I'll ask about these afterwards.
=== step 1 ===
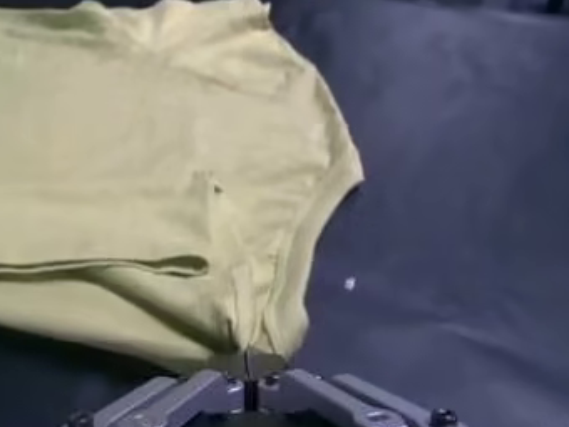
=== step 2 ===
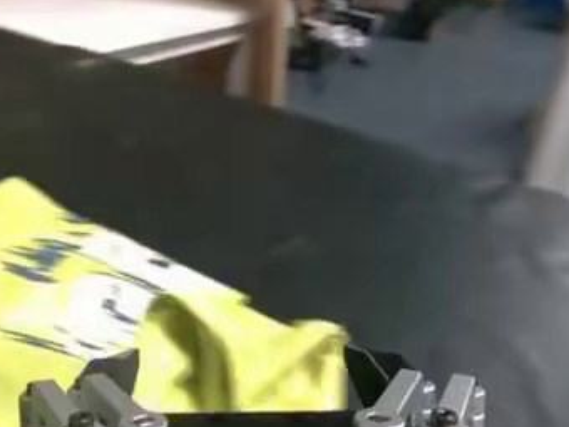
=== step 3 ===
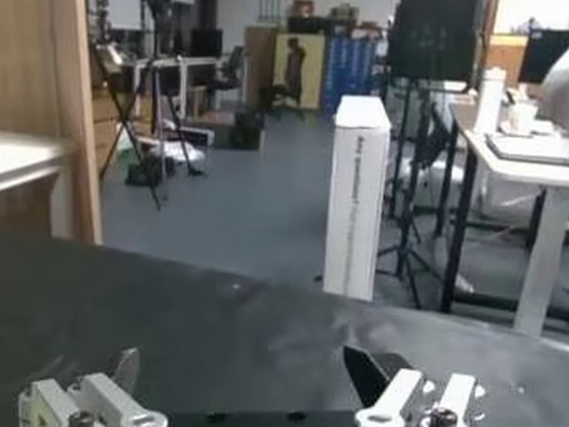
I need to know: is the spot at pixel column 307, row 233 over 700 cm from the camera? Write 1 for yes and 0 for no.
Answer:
0
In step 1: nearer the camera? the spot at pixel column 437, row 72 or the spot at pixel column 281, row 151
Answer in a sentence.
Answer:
Looking at the spot at pixel column 437, row 72 and the spot at pixel column 281, row 151, what sits nearer the lens is the spot at pixel column 281, row 151.
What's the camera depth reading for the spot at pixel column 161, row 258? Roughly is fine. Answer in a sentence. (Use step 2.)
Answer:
The camera is separated from the spot at pixel column 161, row 258 by 33 cm.
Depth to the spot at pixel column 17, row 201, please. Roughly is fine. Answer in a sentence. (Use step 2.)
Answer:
The estimated depth of the spot at pixel column 17, row 201 from the camera is 37 cm.
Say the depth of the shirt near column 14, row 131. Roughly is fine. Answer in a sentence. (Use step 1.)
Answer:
The photo places the shirt near column 14, row 131 at a depth of 35 cm.
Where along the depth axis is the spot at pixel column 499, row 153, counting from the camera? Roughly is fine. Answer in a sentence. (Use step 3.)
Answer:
Looking through the camera, the spot at pixel column 499, row 153 is about 141 cm away.
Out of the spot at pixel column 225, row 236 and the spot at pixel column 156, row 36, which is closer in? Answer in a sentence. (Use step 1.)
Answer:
Of the spot at pixel column 225, row 236 and the spot at pixel column 156, row 36, the one in front from the camera's view is the spot at pixel column 225, row 236.
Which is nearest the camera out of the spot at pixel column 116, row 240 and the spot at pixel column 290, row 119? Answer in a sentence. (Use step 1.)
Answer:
Between the spot at pixel column 116, row 240 and the spot at pixel column 290, row 119, the one closer to the camera is the spot at pixel column 116, row 240.
